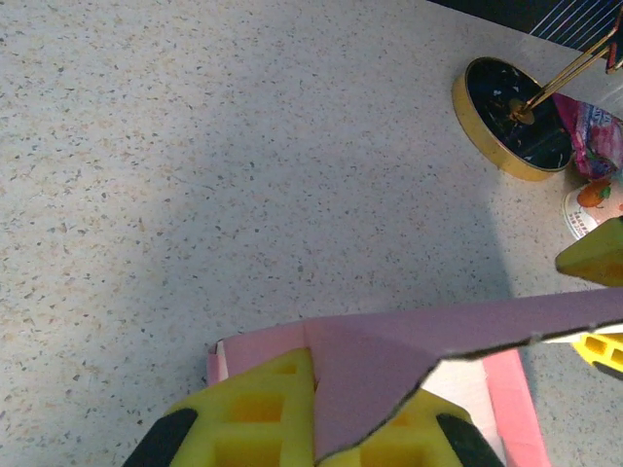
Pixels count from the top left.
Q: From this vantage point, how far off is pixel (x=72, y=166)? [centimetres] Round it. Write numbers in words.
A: Twenty-three centimetres
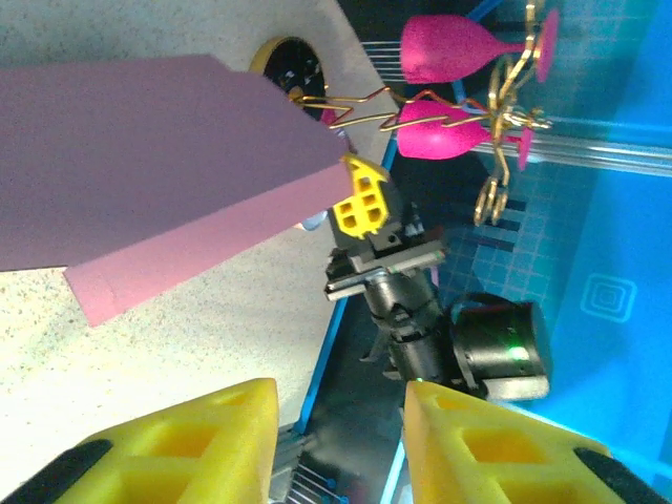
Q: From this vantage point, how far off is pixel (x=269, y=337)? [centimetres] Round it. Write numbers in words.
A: Sixty-nine centimetres
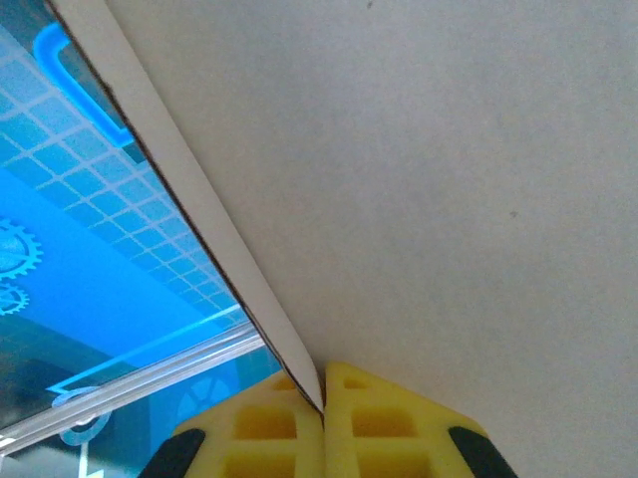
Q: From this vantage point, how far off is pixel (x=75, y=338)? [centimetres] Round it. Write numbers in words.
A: Sixty-four centimetres
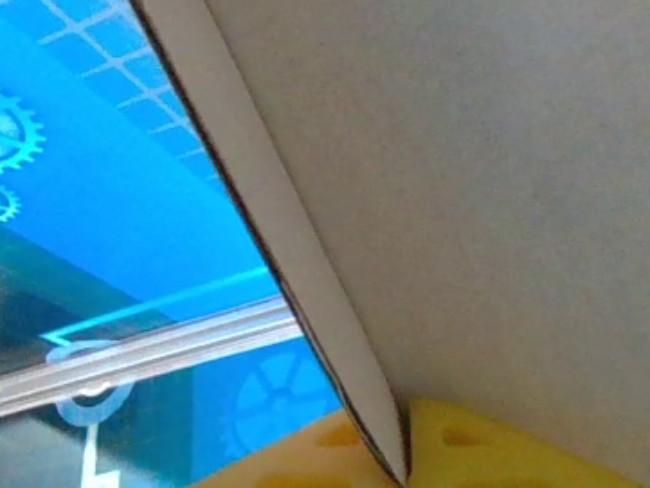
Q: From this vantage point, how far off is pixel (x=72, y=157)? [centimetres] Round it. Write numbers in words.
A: Fifty-eight centimetres
